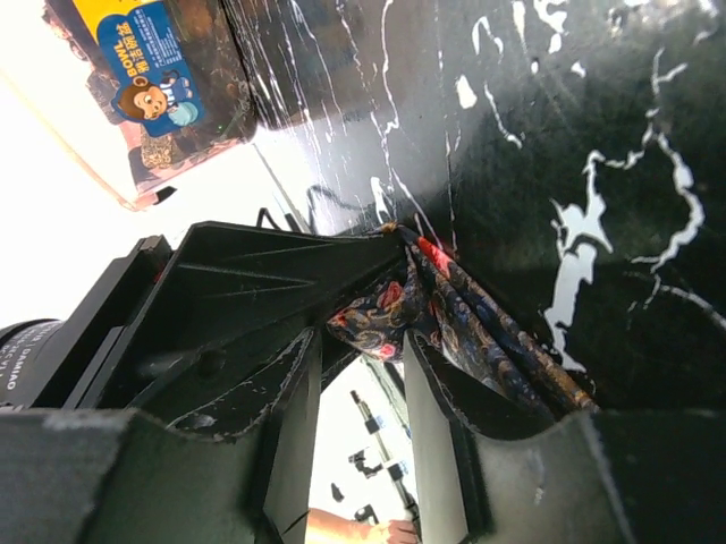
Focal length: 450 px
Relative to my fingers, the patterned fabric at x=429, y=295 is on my right.
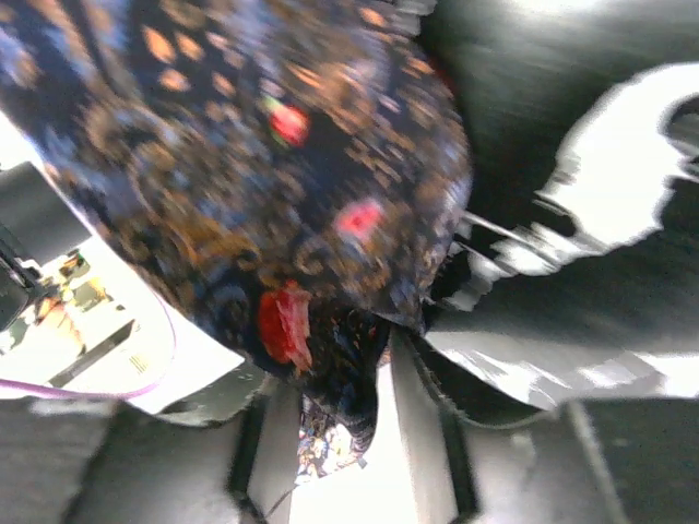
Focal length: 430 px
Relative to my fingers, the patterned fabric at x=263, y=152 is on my left.
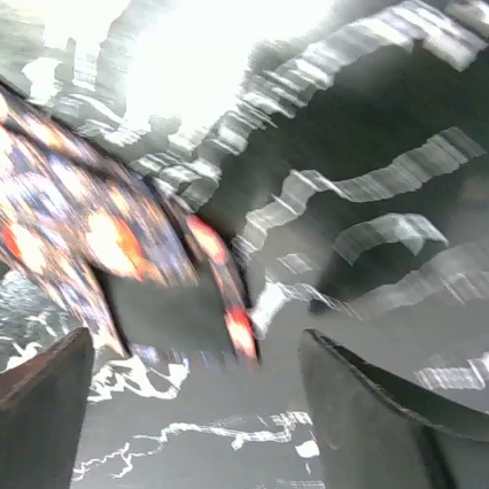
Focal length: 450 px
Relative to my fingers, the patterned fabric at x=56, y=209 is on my left.
